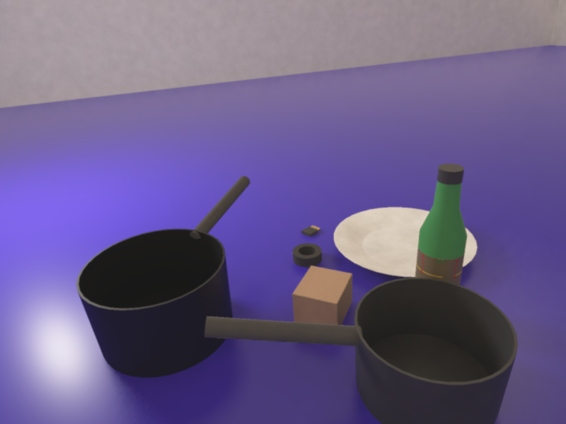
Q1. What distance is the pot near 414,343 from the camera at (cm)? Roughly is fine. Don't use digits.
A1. fifty-five centimetres

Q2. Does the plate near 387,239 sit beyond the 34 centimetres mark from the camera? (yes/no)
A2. yes

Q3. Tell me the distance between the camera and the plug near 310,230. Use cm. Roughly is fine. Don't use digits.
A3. eighty-four centimetres

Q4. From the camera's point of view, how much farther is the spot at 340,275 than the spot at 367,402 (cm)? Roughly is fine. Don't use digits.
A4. fifteen centimetres

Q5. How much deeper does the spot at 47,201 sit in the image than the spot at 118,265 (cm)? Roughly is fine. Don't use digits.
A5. forty-six centimetres

